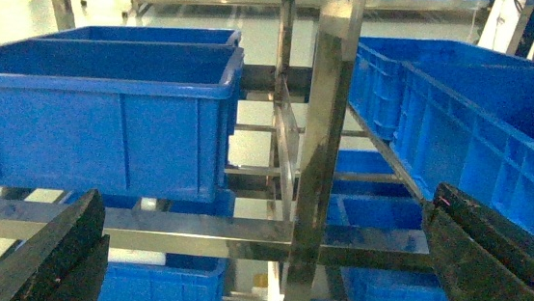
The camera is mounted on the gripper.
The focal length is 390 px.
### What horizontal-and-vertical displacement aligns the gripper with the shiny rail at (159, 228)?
Left by 11 centimetres and down by 31 centimetres

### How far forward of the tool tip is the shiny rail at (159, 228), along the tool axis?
Roughly 29 centimetres

